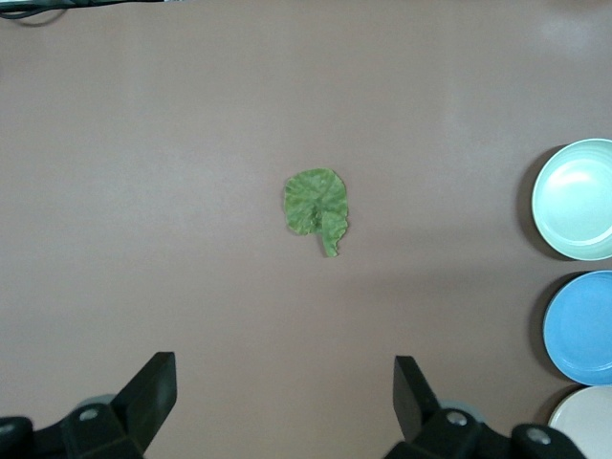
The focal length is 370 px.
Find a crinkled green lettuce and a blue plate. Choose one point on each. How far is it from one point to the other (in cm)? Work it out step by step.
Crinkled green lettuce: at (316, 206), depth ≈ 61.6 cm
Blue plate: at (580, 329), depth ≈ 63.1 cm
Difference in the image plane ≈ 50.0 cm
Depth difference = 63.1 − 61.6 = 1.5 cm
Distance = √(difference in the image plane² + depth difference²) = √(50.0² + 1.5²) = 50.0 cm
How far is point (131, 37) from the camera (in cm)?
60.1
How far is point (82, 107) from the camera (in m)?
0.606
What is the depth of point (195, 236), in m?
0.621
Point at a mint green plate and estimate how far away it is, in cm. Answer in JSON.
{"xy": [574, 200], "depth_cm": 61.6}
